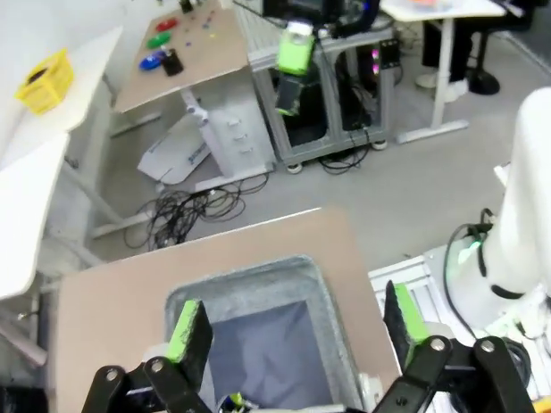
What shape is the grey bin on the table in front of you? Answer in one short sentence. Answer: It is roughly rectangular with rounded corners.
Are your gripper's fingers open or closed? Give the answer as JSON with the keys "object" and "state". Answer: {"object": "gripper fingers", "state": "open"}
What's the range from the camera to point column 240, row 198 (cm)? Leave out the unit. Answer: 173.1
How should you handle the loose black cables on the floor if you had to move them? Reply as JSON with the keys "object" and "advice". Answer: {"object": "black cables", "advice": "Lift them gently and untangle them slowly, without yanking, since they may be plugged into equipment."}
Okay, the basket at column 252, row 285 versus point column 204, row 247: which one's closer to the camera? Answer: basket at column 252, row 285
